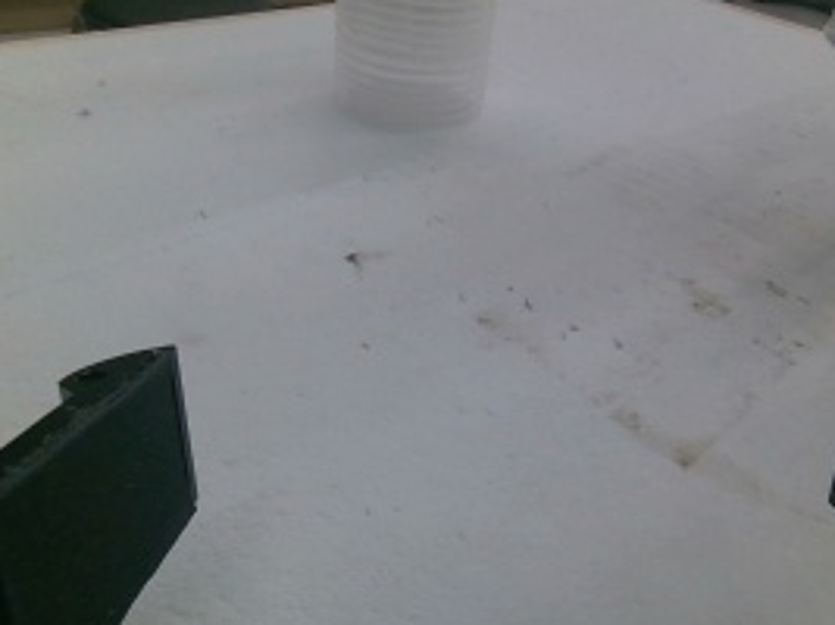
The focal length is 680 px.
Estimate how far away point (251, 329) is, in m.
0.192
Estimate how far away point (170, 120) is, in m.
0.288
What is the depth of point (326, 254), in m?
0.224
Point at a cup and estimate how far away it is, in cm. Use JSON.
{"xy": [411, 32], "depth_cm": 27.7}
